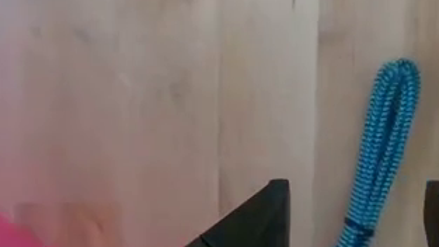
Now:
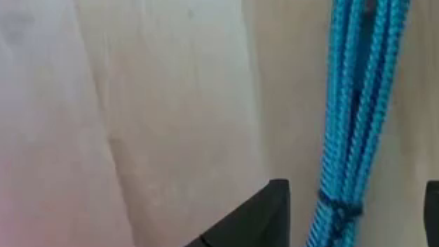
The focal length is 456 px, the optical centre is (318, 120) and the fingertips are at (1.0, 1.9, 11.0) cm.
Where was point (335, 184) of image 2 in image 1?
[359, 214]
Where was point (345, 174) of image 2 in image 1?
[366, 208]
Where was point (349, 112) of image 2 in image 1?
[374, 169]
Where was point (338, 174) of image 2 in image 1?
[361, 207]
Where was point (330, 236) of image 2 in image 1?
out of view
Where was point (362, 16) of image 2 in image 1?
[388, 112]
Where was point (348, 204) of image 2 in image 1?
[366, 228]
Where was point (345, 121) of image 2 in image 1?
[371, 174]
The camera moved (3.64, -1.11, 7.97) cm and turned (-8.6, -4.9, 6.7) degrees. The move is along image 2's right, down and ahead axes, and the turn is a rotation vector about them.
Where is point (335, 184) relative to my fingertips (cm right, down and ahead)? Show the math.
In image 1: (359, 214)
Lens distortion: small
Corrected for the turn = (359, 214) rotated by (8.6, 4.9, -6.7) degrees = (404, 137)
Parallax in x = 404 - 335 = 69 px
Pixels from centre = 404 - 318 = 86 px
Depth = (focal length * move right - pixels from centre * move ahead) / parallax = (456 * 3.64 - 86 * 7.97) / 69 = (1659.84 - 685.42) / 69 = 974.42 / 69 = 14.1 cm
Right of the camera = (x - centre x) * depth / focal length = (335 - 318) * 14.1 / 456 = 0.5 cm
Down from the camera = (y - centre y) * depth / focal length = (184 - 120) * 14.1 / 456 = 2.0 cm
Offset = (right, down, depth) - fingertips = (0.5, 2.0, 14.1) - (1.0, 1.9, 11.0) = (-0.5, 0.1, 3.1) cm
Would closing now pinch that exact spot? no
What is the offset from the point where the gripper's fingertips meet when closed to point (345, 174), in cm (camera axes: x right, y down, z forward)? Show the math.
In image 1: (366, 208)
Lens distortion: small
Corrected for the turn = (366, 208) rotated by (8.6, 4.9, -6.7) degrees = (411, 131)
Parallax in x = 411 - 345 = 66 px
Pixels from centre = 411 - 318 = 93 px
Depth = (focal length * move right - pixels from centre * move ahead) / parallax = (456 * 3.64 - 93 * 7.97) / 66 = (1659.84 - 741.21) / 66 = 918.63 / 66 = 13.9 cm
Right of the camera = (x - centre x) * depth / focal length = (345 - 318) * 13.9 / 456 = 0.8 cm
Down from the camera = (y - centre y) * depth / focal length = (174 - 120) * 13.9 / 456 = 1.6 cm
Offset = (right, down, depth) - fingertips = (0.8, 1.6, 13.9) - (1.0, 1.9, 11.0) = (-0.2, -0.3, 2.9) cm
Would closing now pinch that exact spot? no
